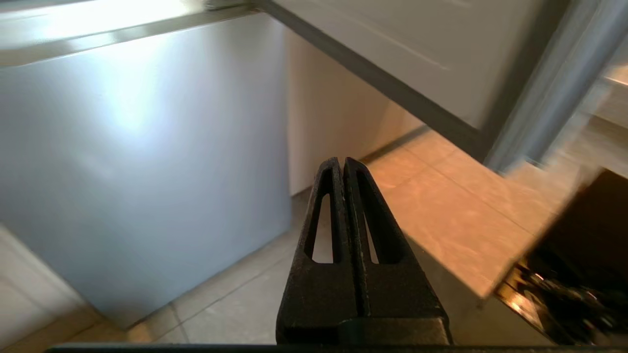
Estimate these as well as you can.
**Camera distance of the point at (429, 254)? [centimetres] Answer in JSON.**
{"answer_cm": 114.5}

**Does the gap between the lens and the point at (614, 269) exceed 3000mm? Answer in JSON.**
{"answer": false}

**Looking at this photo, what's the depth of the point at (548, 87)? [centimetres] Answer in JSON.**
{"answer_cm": 26.8}

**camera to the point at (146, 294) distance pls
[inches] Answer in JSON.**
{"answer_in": 35.7}

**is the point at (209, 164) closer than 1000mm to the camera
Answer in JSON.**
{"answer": true}

